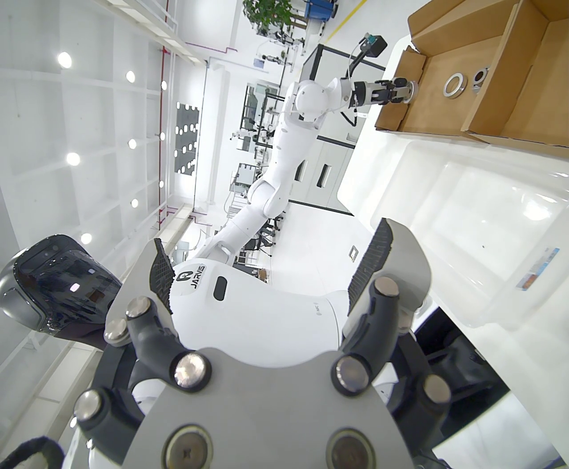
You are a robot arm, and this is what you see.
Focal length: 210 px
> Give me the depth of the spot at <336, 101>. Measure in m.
approximately 0.50 metres
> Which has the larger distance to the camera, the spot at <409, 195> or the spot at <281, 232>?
the spot at <281, 232>
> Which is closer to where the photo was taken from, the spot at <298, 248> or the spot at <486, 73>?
the spot at <486, 73>
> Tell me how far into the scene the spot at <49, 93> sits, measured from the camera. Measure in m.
approximately 2.83 metres
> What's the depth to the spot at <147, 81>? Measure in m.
approximately 4.79 metres
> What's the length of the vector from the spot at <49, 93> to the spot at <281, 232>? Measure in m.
approximately 4.74 metres
